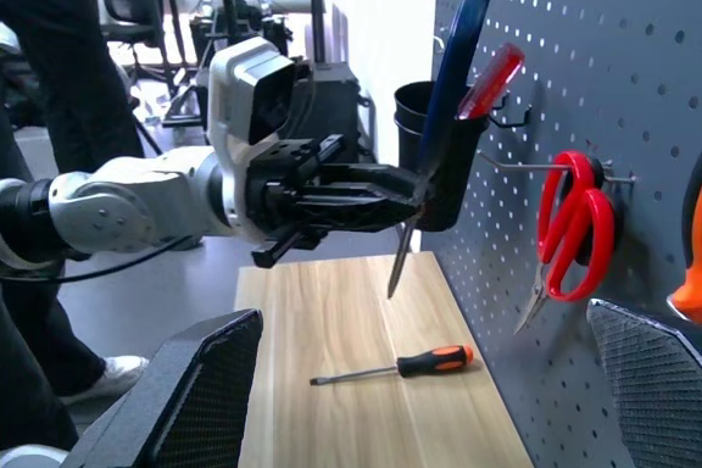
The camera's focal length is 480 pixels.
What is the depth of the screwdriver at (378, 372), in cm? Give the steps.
Real span ≈ 16.9 cm
Edge pixels: (318, 384), (471, 354)
Span in pixels = √((471 - 318)² + (384 - 354)²) = 156 px
Depth = focal length × real span / span in pixels = 480 × 16.9 / 156 = 52.0 cm
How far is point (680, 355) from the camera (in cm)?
7.4
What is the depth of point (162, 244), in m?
0.37
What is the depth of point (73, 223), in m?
0.34
